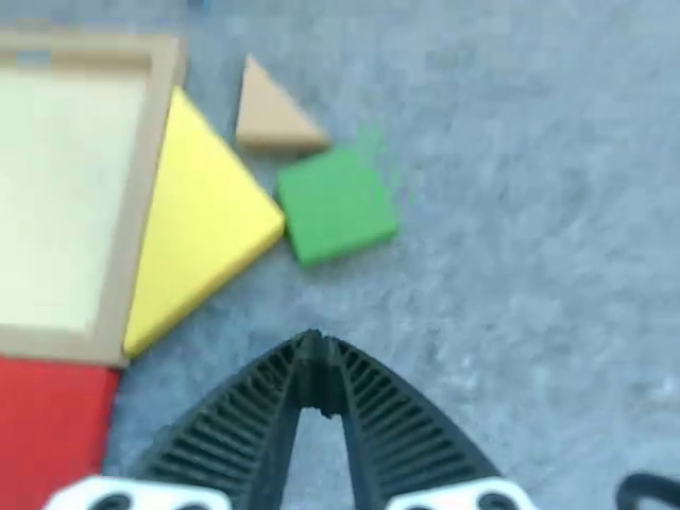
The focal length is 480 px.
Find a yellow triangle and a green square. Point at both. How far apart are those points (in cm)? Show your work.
Yellow triangle: at (203, 227), depth ≈ 16.4 cm
Green square: at (337, 205), depth ≈ 16.3 cm
Offset in the image plane ≈ 4.7 cm
Depth offset = 16.4 - 16.3 = 0.1 cm
Total distance = √(offset in the image plane² + depth offset²) = √(4.7² + 0.1²) = 4.7 cm
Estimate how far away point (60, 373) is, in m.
0.155
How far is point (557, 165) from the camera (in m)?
0.172
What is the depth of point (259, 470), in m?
0.082
